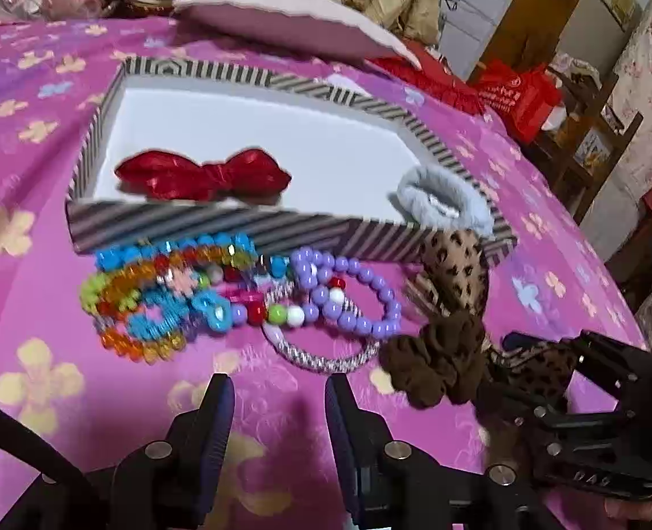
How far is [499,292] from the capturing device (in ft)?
0.925

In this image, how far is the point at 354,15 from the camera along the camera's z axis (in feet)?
1.619

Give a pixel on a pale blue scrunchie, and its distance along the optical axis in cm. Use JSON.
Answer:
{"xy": [444, 198], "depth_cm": 25.4}

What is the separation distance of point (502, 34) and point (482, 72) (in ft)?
0.694

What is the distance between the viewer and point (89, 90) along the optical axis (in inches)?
10.17

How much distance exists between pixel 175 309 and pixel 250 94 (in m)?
0.273

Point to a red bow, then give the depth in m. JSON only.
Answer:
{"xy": [204, 173], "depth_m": 0.191}

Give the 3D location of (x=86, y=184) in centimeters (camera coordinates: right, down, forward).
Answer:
(-13.0, -4.8, 15.8)

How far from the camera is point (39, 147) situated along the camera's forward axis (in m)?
0.165

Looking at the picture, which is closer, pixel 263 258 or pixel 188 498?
pixel 188 498

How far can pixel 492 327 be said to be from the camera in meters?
0.245

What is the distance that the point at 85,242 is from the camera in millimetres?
143

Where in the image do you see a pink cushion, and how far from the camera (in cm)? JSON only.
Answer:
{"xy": [294, 18], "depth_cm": 43.7}

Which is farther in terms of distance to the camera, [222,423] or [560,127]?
[560,127]

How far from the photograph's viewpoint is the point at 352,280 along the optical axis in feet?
0.703

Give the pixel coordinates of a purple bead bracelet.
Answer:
[351, 293]

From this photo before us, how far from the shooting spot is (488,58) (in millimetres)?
1169

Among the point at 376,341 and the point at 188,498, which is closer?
the point at 188,498

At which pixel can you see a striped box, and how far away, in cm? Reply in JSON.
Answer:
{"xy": [227, 224], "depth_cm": 16.6}

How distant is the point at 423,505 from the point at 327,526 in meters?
0.084

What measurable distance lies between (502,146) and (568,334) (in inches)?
18.55

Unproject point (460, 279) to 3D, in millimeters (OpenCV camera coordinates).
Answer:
(87, 8, 214)
